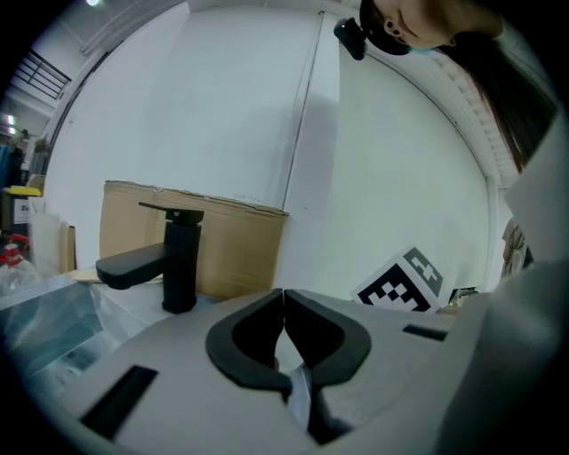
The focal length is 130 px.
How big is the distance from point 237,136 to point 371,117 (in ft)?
2.514

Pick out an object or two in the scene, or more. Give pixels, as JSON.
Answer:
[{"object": "black faucet", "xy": [167, 260]}]

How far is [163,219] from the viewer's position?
25.0 centimetres

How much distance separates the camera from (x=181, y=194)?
25.6 centimetres

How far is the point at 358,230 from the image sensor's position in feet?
1.809

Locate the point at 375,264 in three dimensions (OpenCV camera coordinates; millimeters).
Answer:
(448, 189, 571)

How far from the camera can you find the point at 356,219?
54.8 centimetres

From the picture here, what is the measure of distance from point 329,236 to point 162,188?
0.572m

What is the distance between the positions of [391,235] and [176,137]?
95.5 centimetres

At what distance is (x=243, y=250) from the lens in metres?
0.268

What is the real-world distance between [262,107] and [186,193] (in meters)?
0.306

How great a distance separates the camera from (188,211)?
0.163 m

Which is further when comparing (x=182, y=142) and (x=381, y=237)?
(x=381, y=237)

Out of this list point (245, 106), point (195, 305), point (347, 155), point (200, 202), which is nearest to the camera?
point (195, 305)

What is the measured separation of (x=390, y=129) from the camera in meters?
0.573

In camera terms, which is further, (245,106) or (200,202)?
(245,106)

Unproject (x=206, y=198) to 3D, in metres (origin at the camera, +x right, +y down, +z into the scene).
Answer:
(-0.165, -0.058, 0.261)

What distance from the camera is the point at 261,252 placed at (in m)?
0.272
